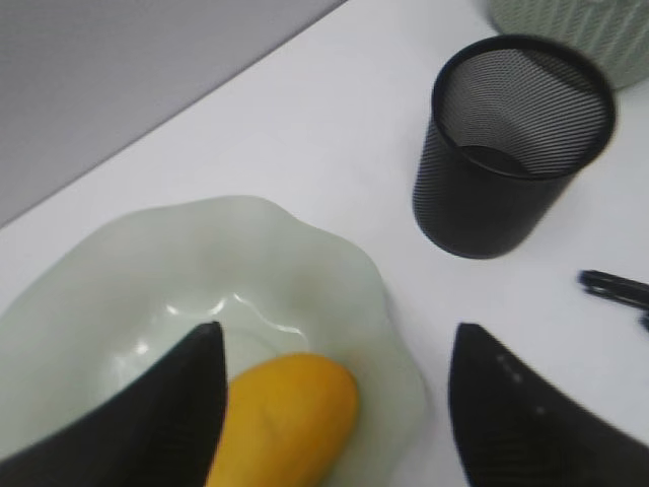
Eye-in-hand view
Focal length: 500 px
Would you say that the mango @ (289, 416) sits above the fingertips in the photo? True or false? False.
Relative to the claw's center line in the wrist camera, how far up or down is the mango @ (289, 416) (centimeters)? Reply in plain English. A correction of 8.7 centimetres down.
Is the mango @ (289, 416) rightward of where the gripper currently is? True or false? False
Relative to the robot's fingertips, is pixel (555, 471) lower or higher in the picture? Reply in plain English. In the picture, pixel (555, 471) appears lower than the robot's fingertips.
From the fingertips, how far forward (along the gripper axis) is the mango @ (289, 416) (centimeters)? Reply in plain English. Around 7.7 centimetres to go.
